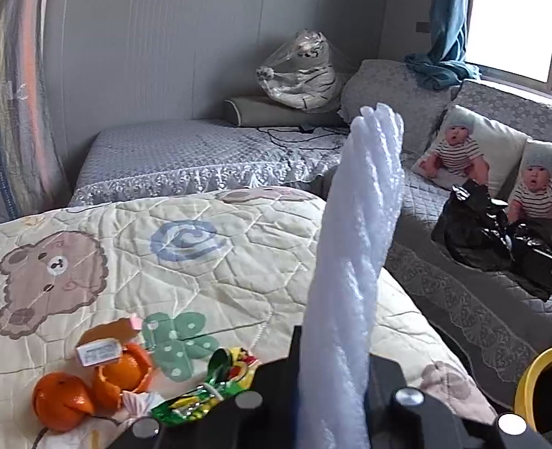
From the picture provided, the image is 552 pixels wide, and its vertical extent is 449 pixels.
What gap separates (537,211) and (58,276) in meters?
1.30

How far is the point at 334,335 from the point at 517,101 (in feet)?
5.26

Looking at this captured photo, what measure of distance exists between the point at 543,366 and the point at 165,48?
6.905ft

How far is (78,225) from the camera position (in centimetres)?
51.6

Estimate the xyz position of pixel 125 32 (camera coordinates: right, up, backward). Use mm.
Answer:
(-890, 1092, -1547)

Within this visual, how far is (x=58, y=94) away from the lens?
59.92 inches

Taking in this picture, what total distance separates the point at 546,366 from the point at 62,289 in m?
0.66

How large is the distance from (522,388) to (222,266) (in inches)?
16.07

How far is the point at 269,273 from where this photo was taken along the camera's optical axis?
0.42 meters

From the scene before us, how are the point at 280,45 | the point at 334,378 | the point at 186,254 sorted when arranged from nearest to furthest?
the point at 334,378
the point at 186,254
the point at 280,45

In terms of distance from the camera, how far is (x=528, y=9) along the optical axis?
1228 mm

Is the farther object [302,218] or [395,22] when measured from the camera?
[395,22]

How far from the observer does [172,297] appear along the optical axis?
38.0cm

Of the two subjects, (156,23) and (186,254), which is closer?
(186,254)

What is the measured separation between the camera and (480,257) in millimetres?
164

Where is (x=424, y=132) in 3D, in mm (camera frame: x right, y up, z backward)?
(731, 480, -1534)

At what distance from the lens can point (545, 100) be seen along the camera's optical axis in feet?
3.51

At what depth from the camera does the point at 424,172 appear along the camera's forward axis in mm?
1266

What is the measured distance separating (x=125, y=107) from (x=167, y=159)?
871 mm

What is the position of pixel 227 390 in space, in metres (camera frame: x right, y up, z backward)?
(-0.045, -0.137, -0.255)

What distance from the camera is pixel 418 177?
1258mm

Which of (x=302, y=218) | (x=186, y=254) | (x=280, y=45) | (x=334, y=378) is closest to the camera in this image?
(x=334, y=378)

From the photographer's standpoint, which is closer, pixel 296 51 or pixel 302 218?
pixel 302 218
